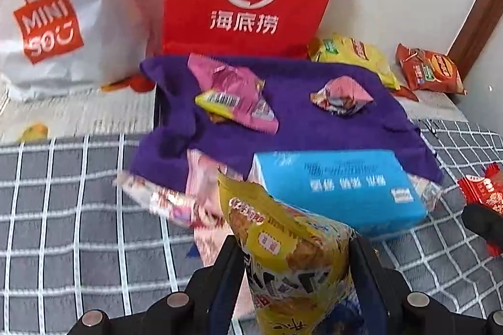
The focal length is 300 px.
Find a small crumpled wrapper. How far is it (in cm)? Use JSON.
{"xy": [341, 95], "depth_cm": 38.3}
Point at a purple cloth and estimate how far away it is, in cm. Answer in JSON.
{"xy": [302, 127], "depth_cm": 38.2}
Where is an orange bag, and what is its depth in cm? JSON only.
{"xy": [430, 69], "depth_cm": 59.4}
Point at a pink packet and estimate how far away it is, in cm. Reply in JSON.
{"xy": [237, 98], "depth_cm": 31.5}
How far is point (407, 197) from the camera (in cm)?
27.2
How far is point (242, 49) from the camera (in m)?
0.406
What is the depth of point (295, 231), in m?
0.096
